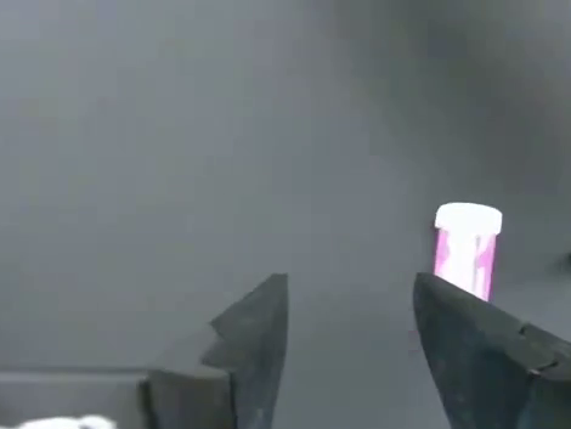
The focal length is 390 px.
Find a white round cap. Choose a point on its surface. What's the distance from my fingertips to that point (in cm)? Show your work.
Where the fingertips would meet: pixel (351, 288), depth ≈ 10.9 cm
White round cap: pixel (465, 218), depth ≈ 18.1 cm
Forward = object depth − fingertip depth = 18.1 − 10.9 = 7.2 cm
Right of the fingertips ≈ 6.0 cm
Down from the fingertips ≈ -2.0 cm
Distance = √(forward² + right² + down²) = √(7.2² + 6.0² + (-2.0)²) = 9.6 cm
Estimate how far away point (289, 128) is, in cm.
20.9
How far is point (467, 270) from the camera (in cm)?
17.7
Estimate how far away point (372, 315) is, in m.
0.182
